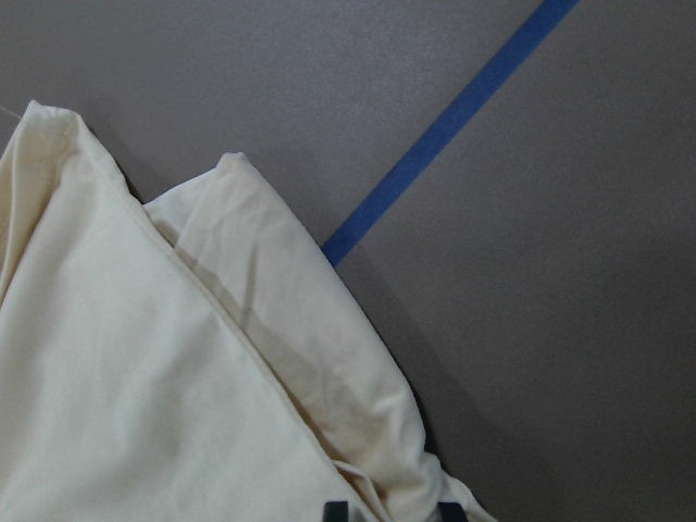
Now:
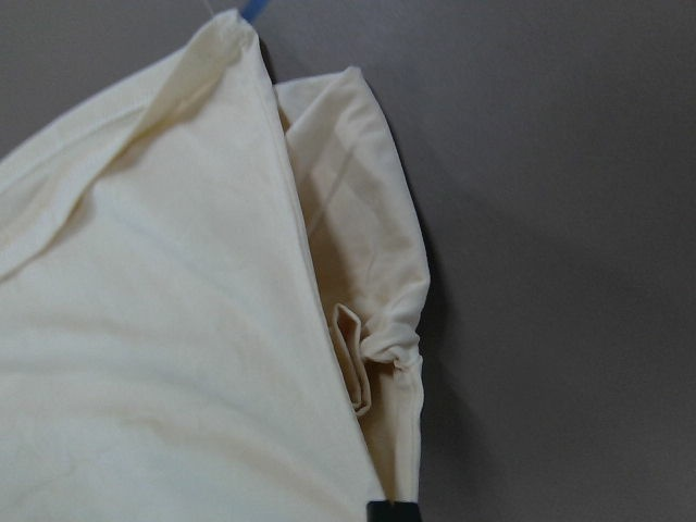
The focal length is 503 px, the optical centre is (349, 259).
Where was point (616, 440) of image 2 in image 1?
out of view
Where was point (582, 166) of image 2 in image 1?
out of view
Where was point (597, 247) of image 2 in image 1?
out of view
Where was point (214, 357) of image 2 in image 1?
out of view
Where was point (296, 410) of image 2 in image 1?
out of view
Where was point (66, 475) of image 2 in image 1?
out of view
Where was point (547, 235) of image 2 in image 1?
out of view
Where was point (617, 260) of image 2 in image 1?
out of view
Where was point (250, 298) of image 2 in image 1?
out of view
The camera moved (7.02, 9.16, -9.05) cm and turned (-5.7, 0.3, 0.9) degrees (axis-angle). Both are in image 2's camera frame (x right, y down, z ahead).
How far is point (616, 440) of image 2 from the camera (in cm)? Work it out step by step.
Same point in image 1: out of view, so can't triangulate
Depth by eye ≈ 22.6 cm
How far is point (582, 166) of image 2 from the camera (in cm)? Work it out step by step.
Same point in image 1: out of view, so can't triangulate
Depth by eye ≈ 23.1 cm
